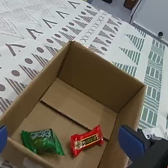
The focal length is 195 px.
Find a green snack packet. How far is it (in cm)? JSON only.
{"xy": [42, 139], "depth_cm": 25.5}
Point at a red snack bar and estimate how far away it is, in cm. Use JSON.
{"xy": [86, 139], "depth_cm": 29.3}
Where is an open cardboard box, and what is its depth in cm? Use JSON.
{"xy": [99, 63], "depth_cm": 32.2}
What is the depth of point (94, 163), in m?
0.289
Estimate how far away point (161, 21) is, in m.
1.429
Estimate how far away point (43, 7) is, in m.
0.572
